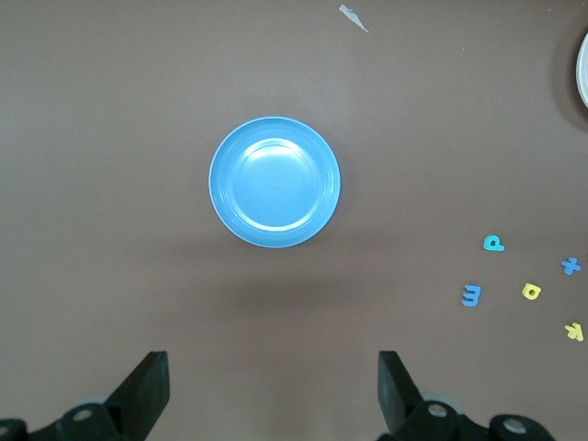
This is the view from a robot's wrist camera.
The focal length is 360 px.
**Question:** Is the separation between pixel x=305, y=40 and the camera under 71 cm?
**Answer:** Yes.

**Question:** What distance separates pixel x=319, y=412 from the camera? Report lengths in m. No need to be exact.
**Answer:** 0.63 m.

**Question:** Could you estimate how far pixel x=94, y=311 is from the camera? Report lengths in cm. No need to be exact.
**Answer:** 59 cm.

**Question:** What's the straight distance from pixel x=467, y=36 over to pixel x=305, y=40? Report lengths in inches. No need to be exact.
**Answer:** 10 in.

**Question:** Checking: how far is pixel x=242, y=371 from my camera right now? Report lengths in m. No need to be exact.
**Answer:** 0.61 m.

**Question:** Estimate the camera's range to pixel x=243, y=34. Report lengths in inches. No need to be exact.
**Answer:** 21 in.

